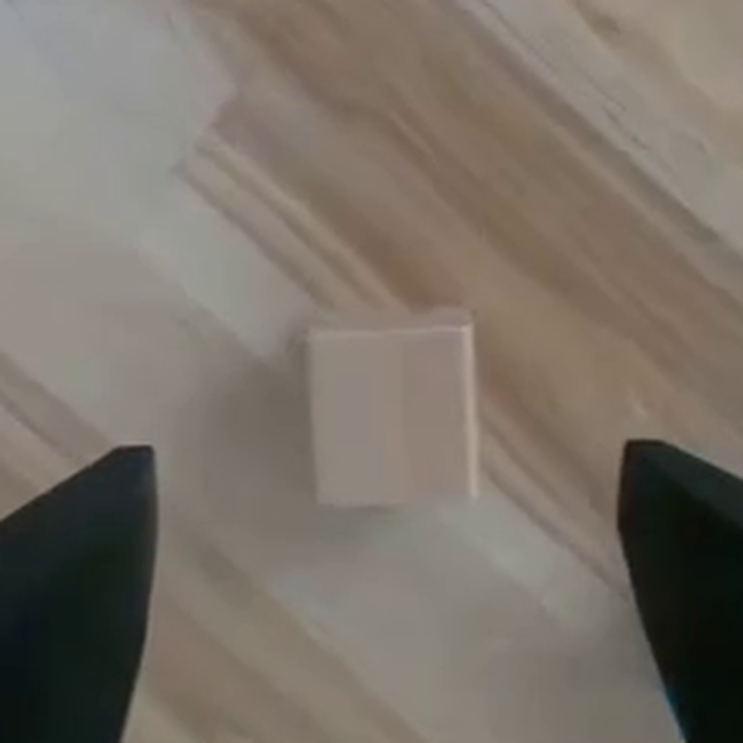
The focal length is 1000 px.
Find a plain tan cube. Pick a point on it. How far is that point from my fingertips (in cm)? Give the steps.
Where the fingertips would meet: at (400, 481), depth ~ 10.9 cm
Plain tan cube: at (391, 360), depth ~ 16.9 cm
Ahead = object depth - fingertip depth = 16.9 - 10.9 = 6.0 cm
Right of the fingertips ~ 0.4 cm
Down from the fingertips ~ -1.0 cm
Distance = sqrt(ahead**2 + right**2 + down**2) = sqrt(6.0**2 + 0.4**2 + (-1.0)**2) = 6.1 cm
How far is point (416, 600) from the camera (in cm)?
20.4
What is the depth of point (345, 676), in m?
0.21
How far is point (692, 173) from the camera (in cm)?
18.6
